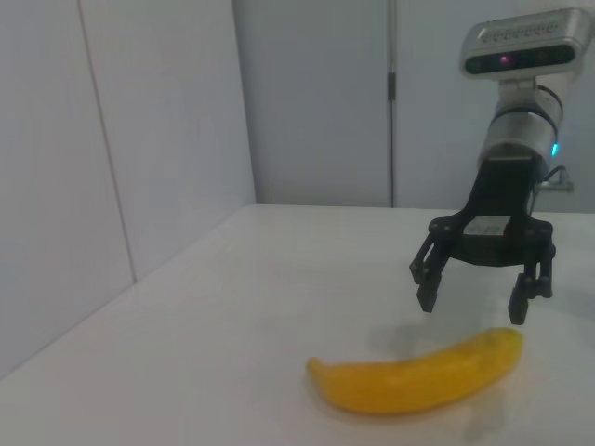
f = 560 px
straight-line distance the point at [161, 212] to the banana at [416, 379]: 43.2 cm
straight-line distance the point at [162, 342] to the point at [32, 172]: 20.1 cm
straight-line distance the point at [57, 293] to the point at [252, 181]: 47.8 cm
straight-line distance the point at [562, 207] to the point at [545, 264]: 48.3 cm
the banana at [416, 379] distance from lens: 42.0 cm
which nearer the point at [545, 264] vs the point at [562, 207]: the point at [545, 264]
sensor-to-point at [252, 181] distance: 99.7 cm
